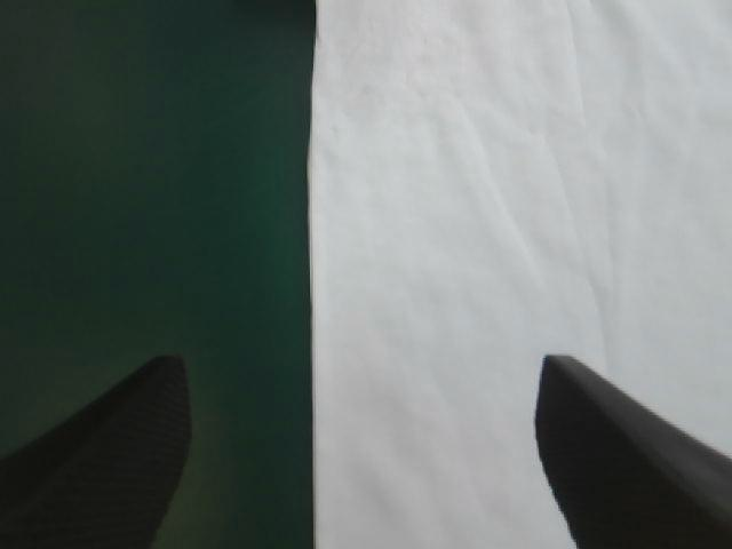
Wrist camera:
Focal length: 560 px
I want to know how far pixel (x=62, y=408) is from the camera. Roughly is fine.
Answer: 24cm
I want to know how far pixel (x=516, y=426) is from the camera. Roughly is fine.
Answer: 24cm
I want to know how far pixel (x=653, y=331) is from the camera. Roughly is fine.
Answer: 25cm
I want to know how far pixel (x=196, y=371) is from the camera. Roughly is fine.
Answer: 24cm
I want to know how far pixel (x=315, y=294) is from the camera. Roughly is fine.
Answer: 25cm
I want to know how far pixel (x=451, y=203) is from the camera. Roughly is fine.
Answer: 25cm
